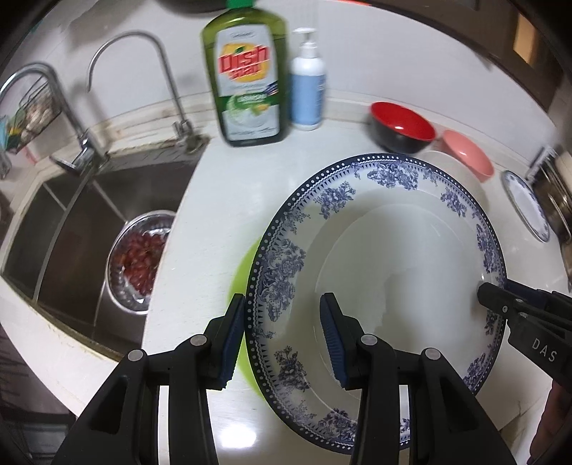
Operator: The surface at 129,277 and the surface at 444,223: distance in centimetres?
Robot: roughly 52.0 cm
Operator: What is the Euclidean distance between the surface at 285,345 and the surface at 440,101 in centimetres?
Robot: roughly 49.2 cm
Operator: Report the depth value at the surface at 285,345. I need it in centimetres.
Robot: roughly 11.1 cm
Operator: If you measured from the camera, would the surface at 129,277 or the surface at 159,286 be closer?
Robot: the surface at 159,286
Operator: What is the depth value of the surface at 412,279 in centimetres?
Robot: roughly 13.5 cm
